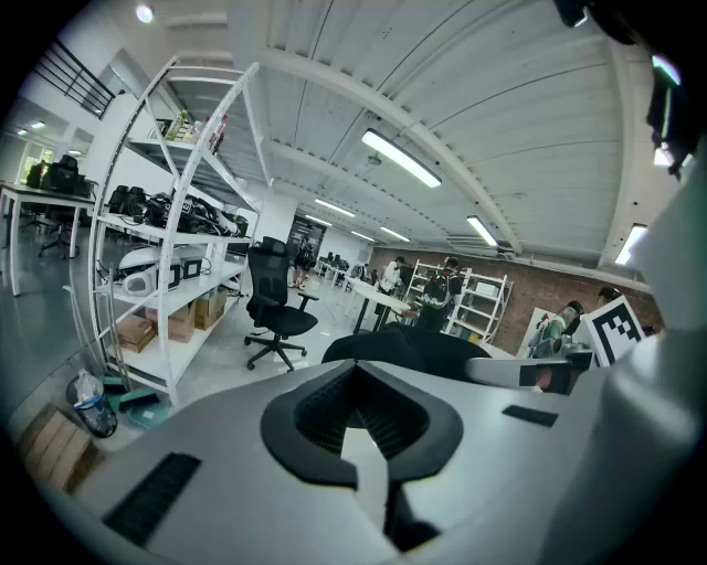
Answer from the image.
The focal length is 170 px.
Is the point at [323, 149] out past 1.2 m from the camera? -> yes
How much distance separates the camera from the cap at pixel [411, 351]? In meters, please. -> 0.19 m
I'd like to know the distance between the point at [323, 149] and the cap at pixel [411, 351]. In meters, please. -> 3.38 m
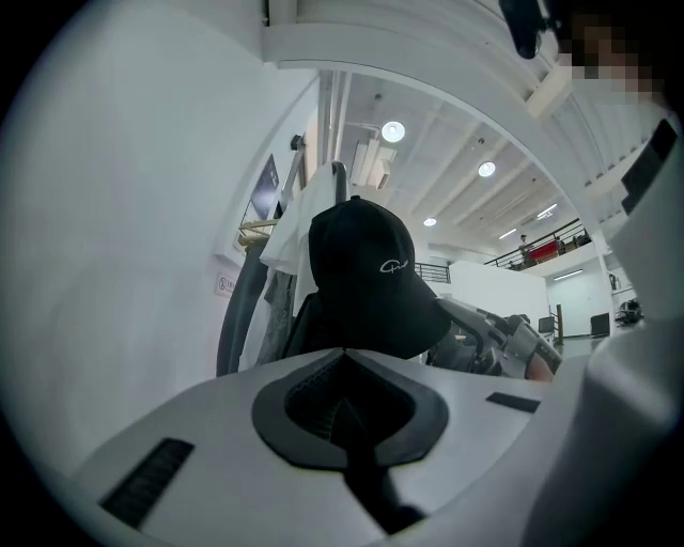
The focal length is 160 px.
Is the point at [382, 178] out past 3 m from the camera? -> yes
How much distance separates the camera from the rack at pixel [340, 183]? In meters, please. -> 0.36 m
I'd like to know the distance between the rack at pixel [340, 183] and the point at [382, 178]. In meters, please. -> 4.35 m
